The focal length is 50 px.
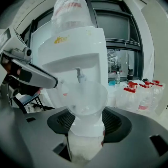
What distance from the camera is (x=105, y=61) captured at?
0.143 m

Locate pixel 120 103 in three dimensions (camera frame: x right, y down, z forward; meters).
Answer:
(0.374, 0.208, 0.419)

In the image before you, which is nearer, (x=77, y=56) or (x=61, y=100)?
(x=77, y=56)

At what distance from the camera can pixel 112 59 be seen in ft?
2.931

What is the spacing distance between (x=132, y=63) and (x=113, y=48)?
66.0cm

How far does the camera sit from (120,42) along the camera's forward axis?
53.5 centimetres

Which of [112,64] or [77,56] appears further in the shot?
[112,64]

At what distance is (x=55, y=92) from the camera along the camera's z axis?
251 millimetres

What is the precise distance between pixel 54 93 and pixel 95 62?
0.253 m

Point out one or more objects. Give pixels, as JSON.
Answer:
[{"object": "white water dispenser", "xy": [73, 52]}, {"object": "clear plastic cup", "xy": [86, 100]}]

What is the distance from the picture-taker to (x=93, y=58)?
6.49 inches

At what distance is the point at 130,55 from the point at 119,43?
0.607 metres

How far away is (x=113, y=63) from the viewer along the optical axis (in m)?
0.932

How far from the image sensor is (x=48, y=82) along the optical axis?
0.309ft

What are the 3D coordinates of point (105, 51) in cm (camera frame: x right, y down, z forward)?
(6.5, -10.6, 13.1)

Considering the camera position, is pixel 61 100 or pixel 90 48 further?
pixel 61 100

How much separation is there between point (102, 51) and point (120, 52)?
1143mm

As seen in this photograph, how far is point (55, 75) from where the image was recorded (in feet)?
0.720
